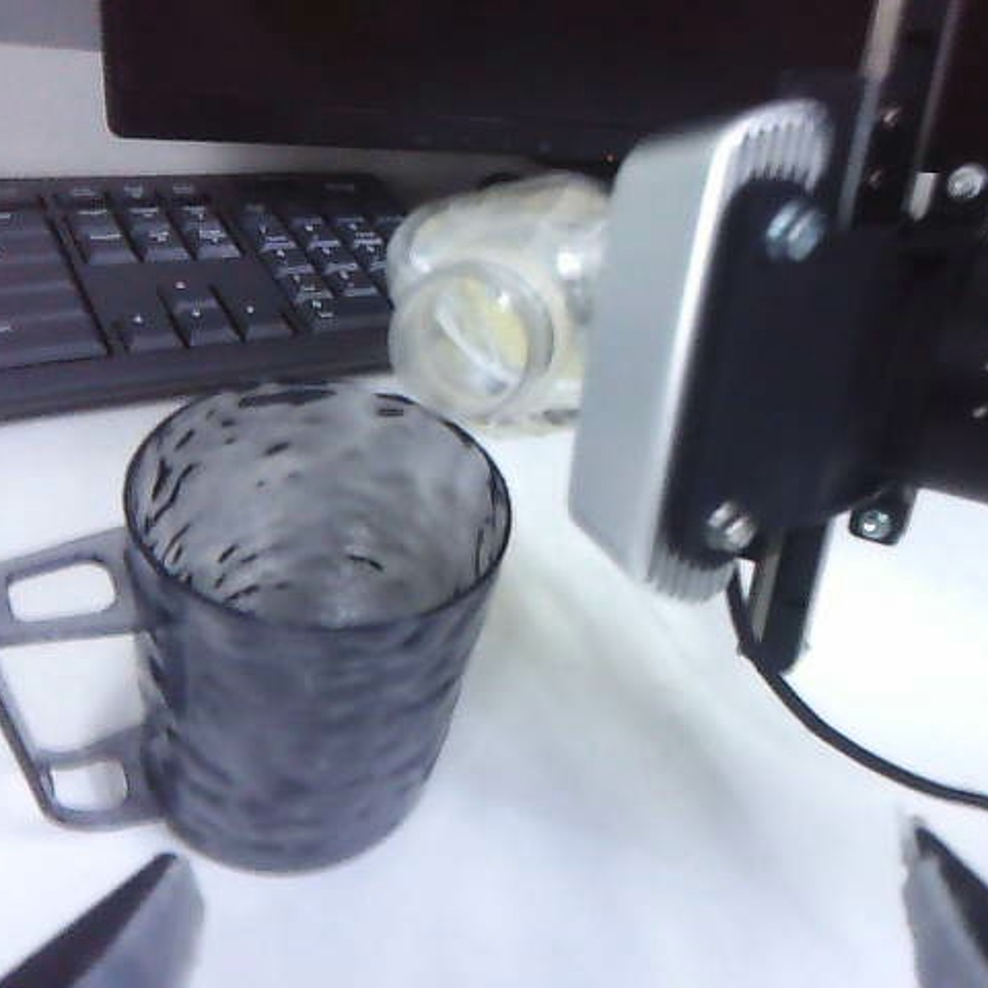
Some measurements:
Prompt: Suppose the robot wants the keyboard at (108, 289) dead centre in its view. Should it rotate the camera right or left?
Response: left

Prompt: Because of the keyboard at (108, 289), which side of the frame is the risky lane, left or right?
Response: left

